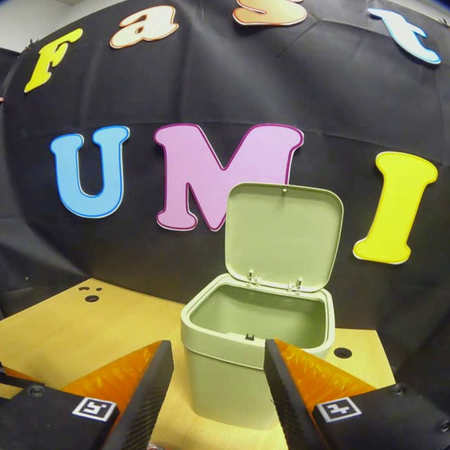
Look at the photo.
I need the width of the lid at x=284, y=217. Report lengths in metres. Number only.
0.196
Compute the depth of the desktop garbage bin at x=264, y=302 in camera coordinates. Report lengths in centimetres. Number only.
45.0
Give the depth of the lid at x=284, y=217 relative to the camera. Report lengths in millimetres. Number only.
395
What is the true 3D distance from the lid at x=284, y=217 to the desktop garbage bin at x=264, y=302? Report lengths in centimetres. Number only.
18.5
